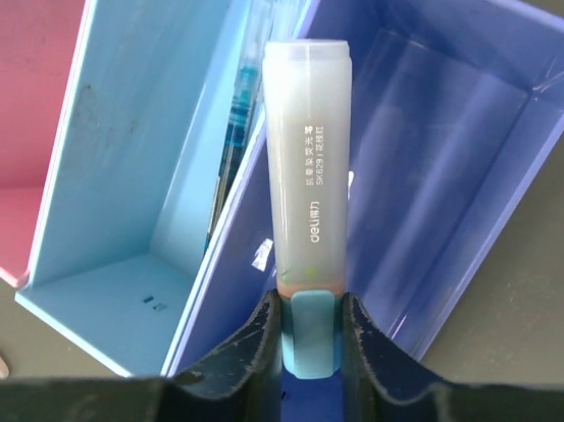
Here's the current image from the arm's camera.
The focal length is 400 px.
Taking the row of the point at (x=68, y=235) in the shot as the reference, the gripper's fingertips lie below it.
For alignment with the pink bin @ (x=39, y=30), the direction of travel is left.
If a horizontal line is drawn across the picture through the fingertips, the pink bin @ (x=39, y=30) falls above it.
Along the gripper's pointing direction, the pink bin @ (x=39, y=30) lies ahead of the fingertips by 120 mm.
